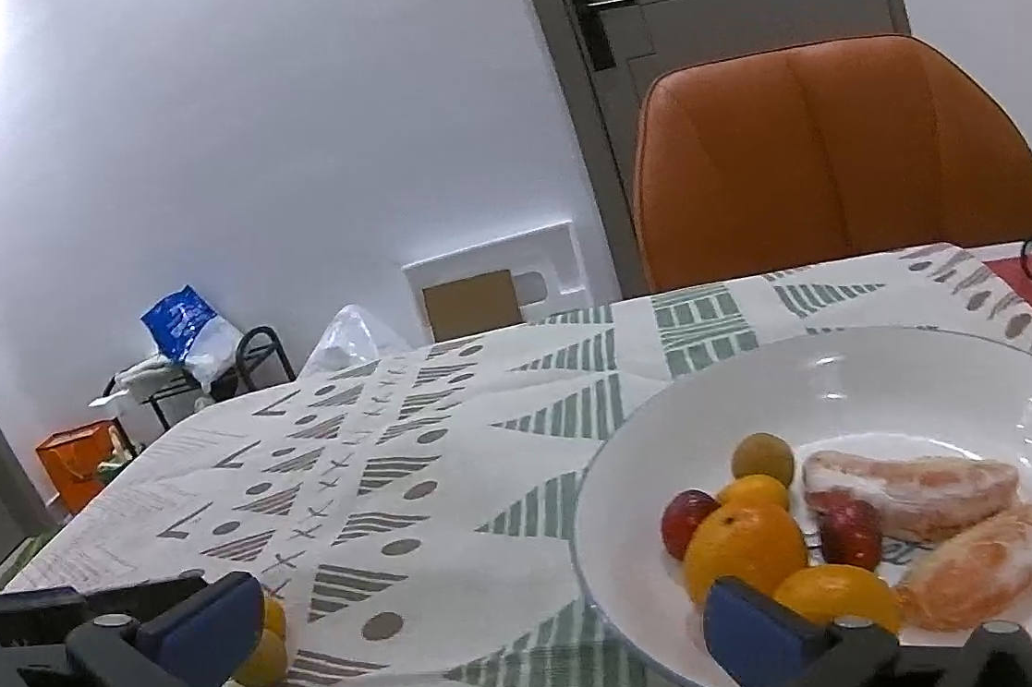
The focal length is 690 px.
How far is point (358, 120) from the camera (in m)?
1.643
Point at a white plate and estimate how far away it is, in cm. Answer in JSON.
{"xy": [893, 393], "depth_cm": 25.5}
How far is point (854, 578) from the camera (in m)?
0.163
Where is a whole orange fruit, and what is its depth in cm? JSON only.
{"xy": [755, 544], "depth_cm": 19.2}
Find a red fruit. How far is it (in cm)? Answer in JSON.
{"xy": [678, 519], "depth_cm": 23.7}
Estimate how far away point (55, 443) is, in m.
2.287
